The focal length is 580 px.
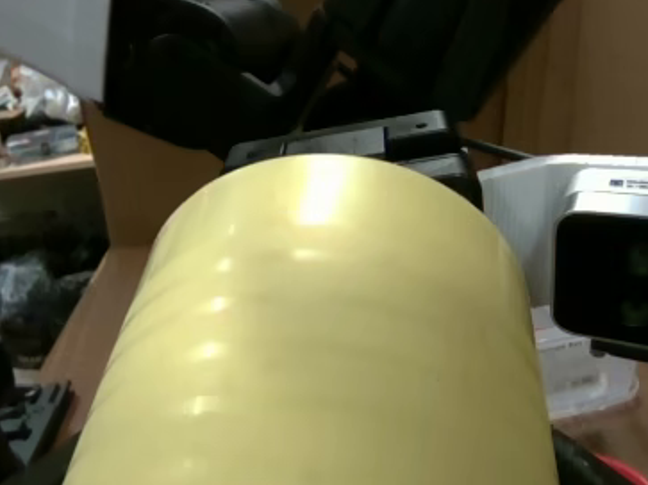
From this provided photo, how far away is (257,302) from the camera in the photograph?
7.4cm

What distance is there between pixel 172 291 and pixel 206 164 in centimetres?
83.7

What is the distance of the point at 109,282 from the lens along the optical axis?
2.738 ft

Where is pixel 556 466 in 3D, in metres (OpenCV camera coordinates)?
(0.032, 0.031, 0.080)

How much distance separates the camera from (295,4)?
814 mm

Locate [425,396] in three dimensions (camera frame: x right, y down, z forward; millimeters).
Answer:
(12, 18, 68)

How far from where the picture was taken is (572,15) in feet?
2.796

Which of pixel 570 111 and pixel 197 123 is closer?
pixel 197 123

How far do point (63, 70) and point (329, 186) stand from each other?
0.651 feet

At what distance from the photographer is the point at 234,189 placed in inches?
3.73

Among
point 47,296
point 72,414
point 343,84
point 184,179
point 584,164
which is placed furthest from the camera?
point 47,296

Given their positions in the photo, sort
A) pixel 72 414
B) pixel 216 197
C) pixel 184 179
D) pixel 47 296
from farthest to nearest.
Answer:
pixel 47 296 → pixel 184 179 → pixel 72 414 → pixel 216 197

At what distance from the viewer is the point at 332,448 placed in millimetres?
61

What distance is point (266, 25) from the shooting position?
0.227 metres

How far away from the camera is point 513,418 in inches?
2.92

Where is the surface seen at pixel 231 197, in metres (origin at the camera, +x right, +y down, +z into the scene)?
(-0.015, -0.007, 0.094)

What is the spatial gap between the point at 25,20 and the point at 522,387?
0.248 metres

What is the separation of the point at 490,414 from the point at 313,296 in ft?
0.086

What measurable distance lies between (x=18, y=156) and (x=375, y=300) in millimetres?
1762

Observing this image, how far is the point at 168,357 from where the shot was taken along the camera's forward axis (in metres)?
0.073

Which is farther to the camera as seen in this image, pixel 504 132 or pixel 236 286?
pixel 504 132

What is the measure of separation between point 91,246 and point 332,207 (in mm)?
1865
